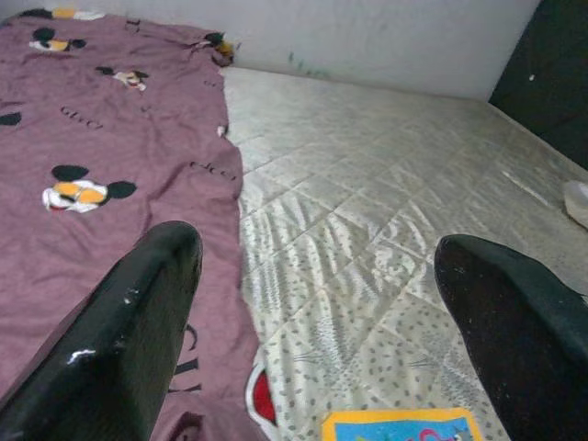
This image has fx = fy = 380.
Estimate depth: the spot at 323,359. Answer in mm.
465mm

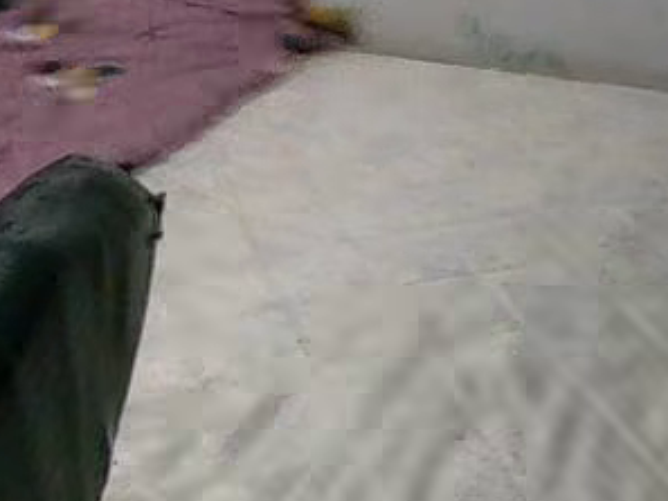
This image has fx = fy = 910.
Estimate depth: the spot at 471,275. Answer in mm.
866mm

